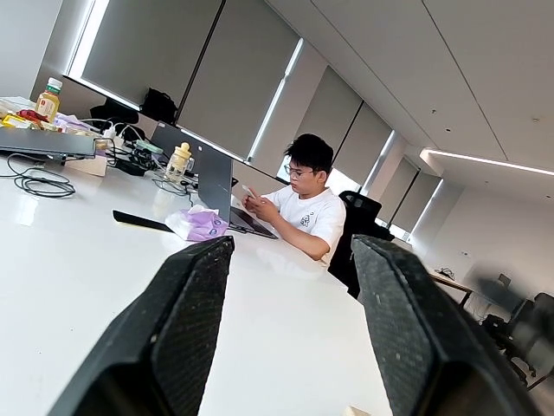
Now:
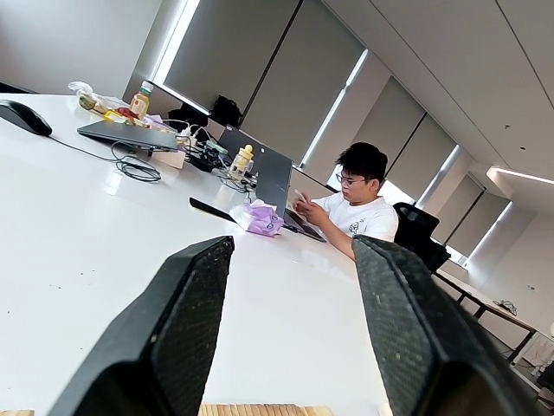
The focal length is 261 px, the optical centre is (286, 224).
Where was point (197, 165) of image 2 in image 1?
[126, 170]
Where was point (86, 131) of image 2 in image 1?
out of view
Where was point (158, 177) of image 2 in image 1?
[72, 190]
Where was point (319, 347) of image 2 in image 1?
[269, 361]
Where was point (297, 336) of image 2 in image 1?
[244, 355]
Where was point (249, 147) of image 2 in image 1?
[186, 145]
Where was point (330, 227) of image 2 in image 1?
[281, 222]
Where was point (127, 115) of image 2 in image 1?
[32, 118]
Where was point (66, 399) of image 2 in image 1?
on the gripper
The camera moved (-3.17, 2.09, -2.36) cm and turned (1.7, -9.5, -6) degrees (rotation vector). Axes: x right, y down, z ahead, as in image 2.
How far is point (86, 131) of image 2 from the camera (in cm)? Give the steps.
Match in image 1: out of view, so can't triangulate
Depth: about 66.8 cm
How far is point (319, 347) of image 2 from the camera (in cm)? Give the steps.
Match in image 1: (269, 361)
Lens distortion: small
Corrected for the turn = (269, 361) rotated by (-1.7, 9.5, 6) degrees = (297, 371)
Parallax in y = 371 - 347 = 24 px
Pixels from centre = 371 - 224 = 147 px
Depth = (focal length * move down - pixels from centre * move ahead) / parallax = (261 * 2.09 - 147 * (-2.36)) / 24 = (545.49 - (-346.92)) / 24 = 892.41 / 24 = 37.2 cm
